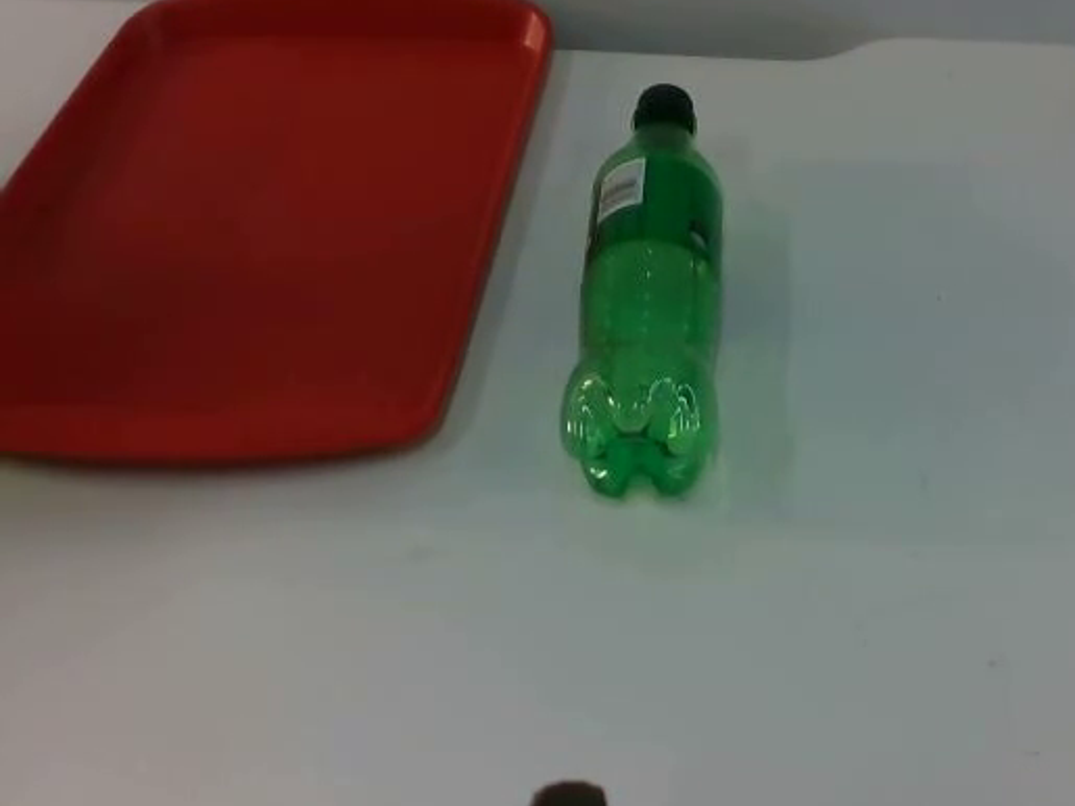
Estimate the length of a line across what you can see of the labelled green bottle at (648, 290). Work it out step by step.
Actual size ≈ 5.7 cm
Edges: (584, 289), (719, 293)
Size in the image = sqrt((719 - 584)^2 + (293 - 289)^2) = 135 px
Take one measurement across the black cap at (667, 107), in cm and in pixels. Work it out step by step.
Actual size ≈ 2.7 cm
Edges: (638, 105), (694, 109)
Size in the image = sqrt((694 - 638)^2 + (109 - 105)^2) = 56 px
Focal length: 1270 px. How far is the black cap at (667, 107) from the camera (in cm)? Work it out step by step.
Depth = focal length * actual size / size in the image = 1270 * 2.7 / 56 = 61.2 cm
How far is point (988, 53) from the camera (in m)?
0.705
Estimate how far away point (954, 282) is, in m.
0.584
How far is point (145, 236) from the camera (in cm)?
63.6
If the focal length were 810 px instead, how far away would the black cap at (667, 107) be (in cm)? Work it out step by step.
Depth = focal length * actual size / size in the image = 810 * 2.7 / 56 = 39.1 cm
